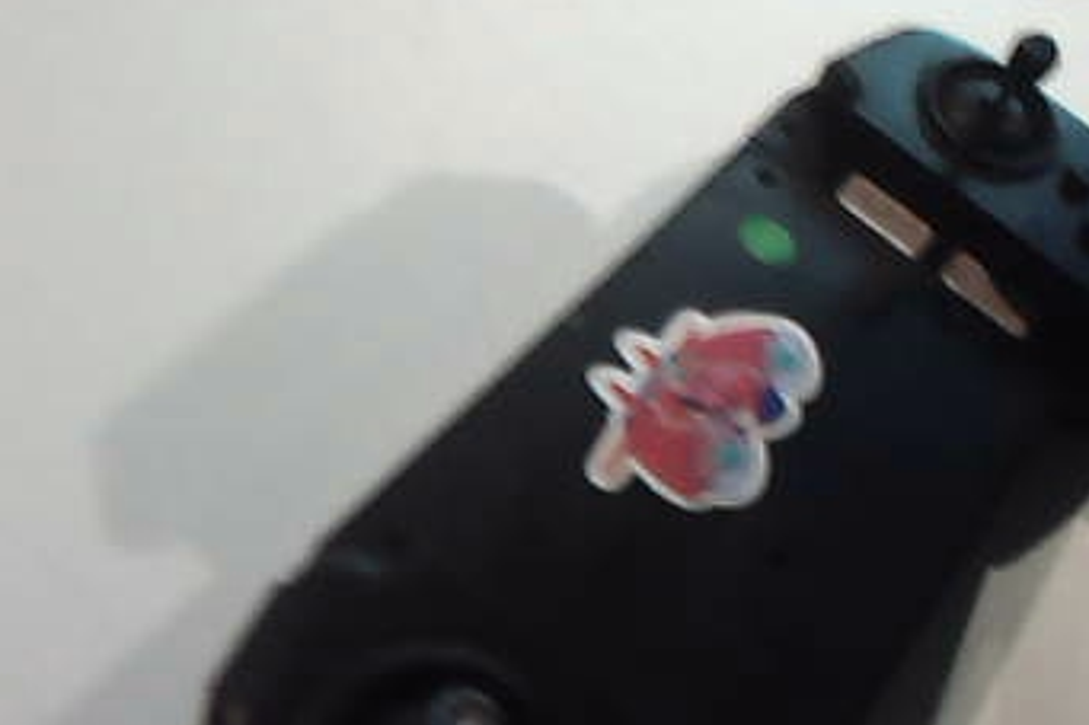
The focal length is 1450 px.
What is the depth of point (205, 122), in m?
0.272
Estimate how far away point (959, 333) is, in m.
0.276
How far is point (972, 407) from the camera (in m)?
0.268
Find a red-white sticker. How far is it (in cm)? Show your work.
Location: (707, 394)
Endpoints: (608, 410), (799, 410)
Size in pixels = 799 - 608 = 191 px
Real size ≈ 3.4 cm
Depth = focal length · real size / size in pixels = 1450 · 3.4 / 191 = 25.8 cm
